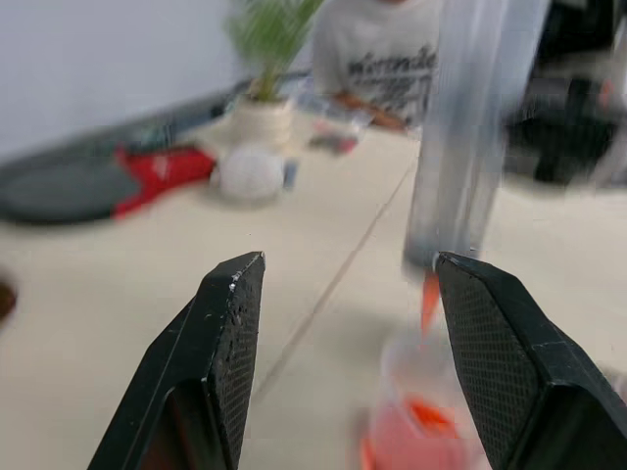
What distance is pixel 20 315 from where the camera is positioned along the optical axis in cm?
31.9

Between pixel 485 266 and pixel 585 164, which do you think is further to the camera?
pixel 585 164

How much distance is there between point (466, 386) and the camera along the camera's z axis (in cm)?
8.3

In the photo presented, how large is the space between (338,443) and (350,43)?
102.6 centimetres

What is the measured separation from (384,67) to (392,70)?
23mm

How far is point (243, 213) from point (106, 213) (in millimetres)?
154

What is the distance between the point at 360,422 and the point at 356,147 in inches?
20.93

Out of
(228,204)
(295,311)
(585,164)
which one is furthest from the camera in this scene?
(228,204)

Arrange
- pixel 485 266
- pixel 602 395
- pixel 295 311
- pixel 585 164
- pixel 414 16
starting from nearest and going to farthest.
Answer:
pixel 602 395 < pixel 485 266 < pixel 585 164 < pixel 295 311 < pixel 414 16

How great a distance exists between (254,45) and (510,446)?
57.8 cm

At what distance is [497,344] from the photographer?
6.9 cm

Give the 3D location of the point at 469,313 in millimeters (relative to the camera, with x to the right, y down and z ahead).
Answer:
(33, 16, 81)

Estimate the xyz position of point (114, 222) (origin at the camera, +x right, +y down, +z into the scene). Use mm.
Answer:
(-228, -17, 443)

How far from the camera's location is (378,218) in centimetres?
50.2

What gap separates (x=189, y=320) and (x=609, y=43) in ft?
0.740

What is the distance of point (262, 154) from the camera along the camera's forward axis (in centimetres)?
47.9

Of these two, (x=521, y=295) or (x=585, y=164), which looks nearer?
(x=521, y=295)

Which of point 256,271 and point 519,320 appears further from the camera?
point 256,271

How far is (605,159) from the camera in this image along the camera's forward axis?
0.173m

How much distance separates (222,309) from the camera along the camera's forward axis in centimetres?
6.9

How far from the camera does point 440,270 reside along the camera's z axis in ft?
0.322

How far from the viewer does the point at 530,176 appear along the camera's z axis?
6.83 inches

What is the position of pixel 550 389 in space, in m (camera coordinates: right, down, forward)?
(0.035, 0.023, 0.057)
